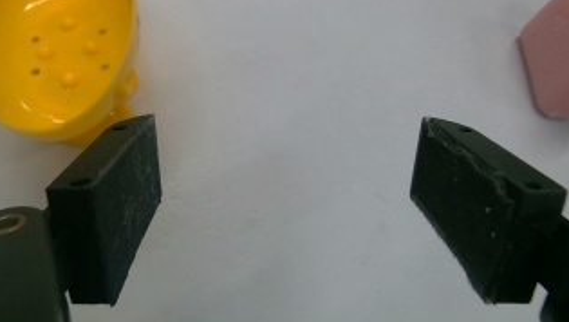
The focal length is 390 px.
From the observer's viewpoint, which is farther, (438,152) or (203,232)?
(203,232)

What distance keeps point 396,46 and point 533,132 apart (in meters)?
0.102

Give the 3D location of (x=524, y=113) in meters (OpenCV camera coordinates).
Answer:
(0.155, -0.031, 0.261)

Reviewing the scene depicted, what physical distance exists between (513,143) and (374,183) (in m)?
0.100

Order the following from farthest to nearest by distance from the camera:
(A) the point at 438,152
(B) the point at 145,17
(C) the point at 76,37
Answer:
(B) the point at 145,17
(C) the point at 76,37
(A) the point at 438,152

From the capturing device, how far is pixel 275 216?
7.68 inches

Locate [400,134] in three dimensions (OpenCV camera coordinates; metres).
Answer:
(0.067, -0.015, 0.232)

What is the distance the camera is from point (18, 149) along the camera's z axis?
0.185 meters

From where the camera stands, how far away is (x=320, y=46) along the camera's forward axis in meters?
0.253

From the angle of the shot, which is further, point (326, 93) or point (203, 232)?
point (326, 93)

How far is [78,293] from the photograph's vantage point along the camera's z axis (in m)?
0.078

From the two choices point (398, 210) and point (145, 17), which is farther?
point (145, 17)

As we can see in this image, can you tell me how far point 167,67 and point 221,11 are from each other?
58 mm

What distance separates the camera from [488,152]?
89 mm

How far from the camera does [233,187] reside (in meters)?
0.198

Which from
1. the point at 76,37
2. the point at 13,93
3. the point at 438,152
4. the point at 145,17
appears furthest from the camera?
the point at 145,17

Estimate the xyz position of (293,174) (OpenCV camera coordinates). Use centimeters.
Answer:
(0.4, 0.7, 20.7)

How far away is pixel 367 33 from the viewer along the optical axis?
0.267 metres

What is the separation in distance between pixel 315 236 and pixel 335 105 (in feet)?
0.264

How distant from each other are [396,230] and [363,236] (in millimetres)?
18

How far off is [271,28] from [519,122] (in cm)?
16.9

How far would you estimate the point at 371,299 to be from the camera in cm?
18.6

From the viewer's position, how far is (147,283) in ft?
0.558
